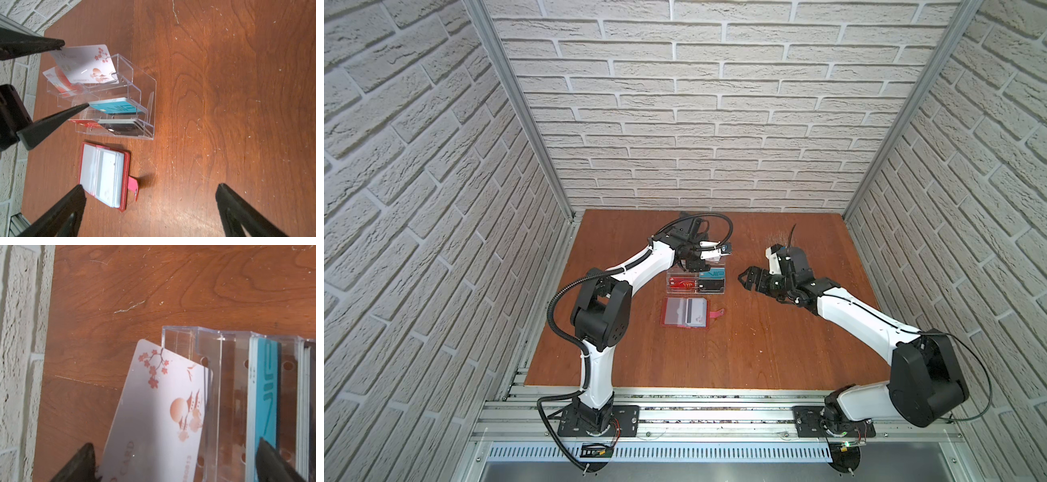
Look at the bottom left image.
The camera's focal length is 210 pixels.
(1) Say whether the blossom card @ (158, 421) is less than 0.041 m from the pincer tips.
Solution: Yes
